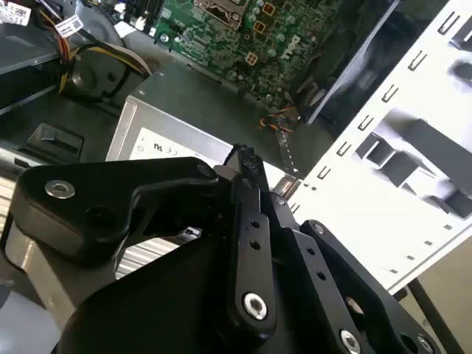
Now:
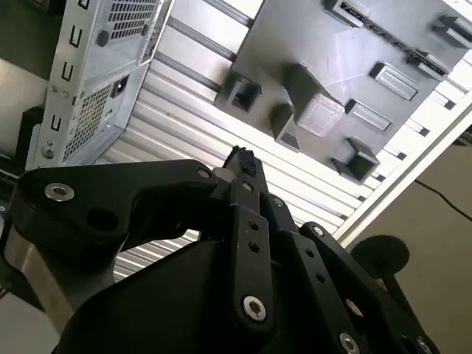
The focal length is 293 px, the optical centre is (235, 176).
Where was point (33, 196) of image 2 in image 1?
on the gripper
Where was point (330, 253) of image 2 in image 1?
on the gripper
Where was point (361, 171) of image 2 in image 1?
[465, 210]
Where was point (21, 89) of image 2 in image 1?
hidden
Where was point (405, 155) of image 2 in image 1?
out of view
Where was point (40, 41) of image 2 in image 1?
[241, 123]
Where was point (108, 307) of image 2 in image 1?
on the gripper
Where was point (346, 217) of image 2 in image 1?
[433, 244]
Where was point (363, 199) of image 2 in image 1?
[451, 228]
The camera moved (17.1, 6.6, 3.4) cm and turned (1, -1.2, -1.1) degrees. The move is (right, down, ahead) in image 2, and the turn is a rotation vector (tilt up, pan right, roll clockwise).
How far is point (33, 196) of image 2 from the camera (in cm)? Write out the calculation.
Match in image 1: it moves with the camera, so can't triangulate
Estimated depth ~ 6.4 cm
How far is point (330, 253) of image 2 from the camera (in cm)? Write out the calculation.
Match in image 1: it moves with the camera, so can't triangulate
Estimated depth ~ 10.4 cm
